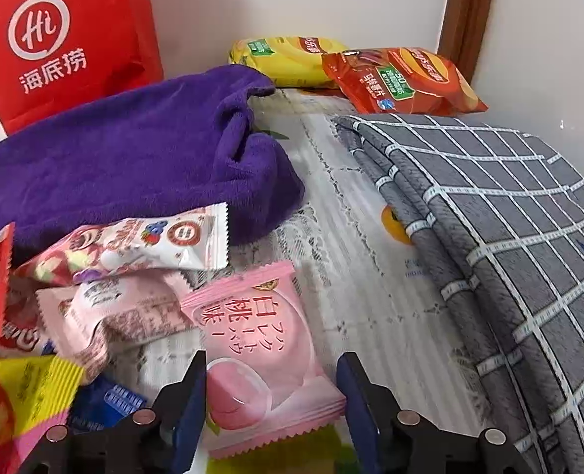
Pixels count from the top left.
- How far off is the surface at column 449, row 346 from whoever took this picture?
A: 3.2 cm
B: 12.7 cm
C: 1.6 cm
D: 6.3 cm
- B
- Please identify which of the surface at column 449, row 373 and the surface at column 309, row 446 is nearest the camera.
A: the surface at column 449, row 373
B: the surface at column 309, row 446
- B
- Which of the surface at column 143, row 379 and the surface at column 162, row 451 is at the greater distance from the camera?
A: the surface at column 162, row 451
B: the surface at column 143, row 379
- B
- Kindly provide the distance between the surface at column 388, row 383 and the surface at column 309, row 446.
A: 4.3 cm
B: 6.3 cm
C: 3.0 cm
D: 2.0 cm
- A
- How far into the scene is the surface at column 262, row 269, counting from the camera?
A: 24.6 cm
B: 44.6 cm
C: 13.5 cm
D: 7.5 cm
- C
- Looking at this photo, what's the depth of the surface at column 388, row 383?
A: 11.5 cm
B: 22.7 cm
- A
